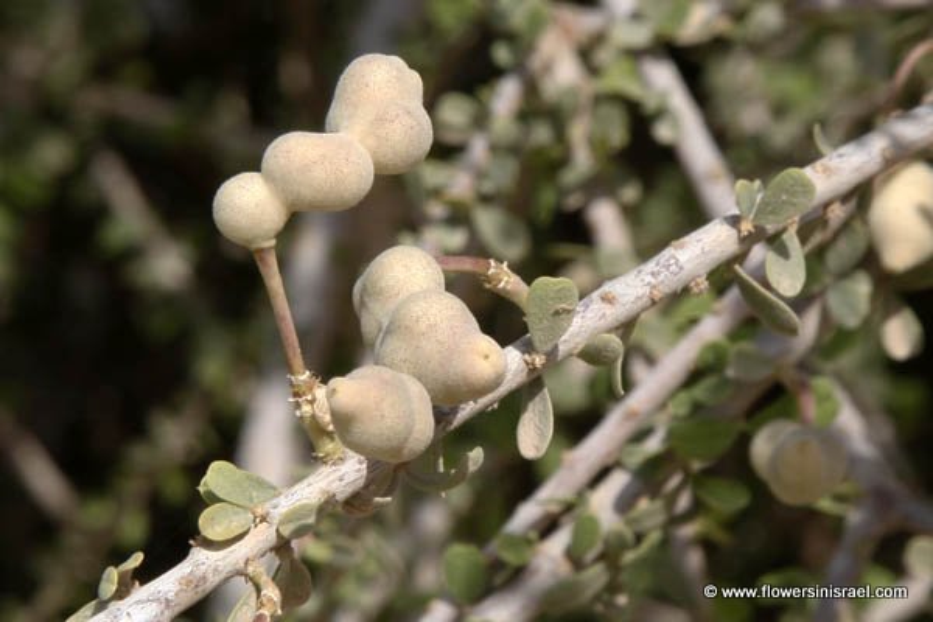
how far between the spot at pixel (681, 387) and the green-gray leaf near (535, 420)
Close to 0.083 metres.
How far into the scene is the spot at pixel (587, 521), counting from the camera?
0.322 metres or so.
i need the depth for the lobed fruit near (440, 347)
0.248 metres from the camera.
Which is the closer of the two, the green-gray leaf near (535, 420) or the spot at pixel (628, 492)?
The green-gray leaf near (535, 420) is nearer the lens.
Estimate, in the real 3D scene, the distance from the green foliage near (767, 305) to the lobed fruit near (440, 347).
My estimate is 0.067 metres.
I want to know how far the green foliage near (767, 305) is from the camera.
The depth is 0.294 metres.
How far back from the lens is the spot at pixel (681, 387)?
About 0.353 metres.
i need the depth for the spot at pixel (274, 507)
Approximately 0.263 metres.
